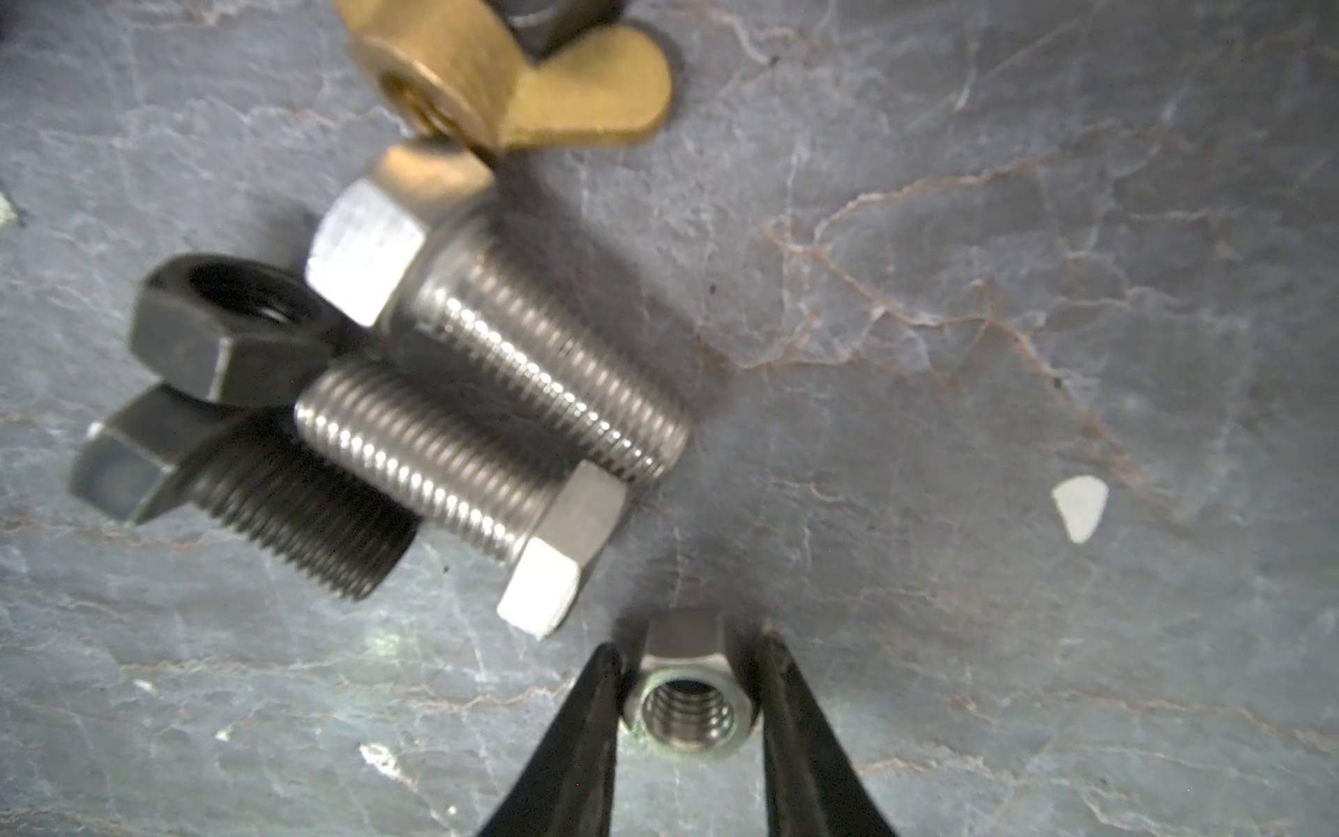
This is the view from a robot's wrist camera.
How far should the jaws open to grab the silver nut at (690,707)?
2.0 cm.
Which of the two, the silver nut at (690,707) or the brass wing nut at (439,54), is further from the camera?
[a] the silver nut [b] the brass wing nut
[a] the silver nut
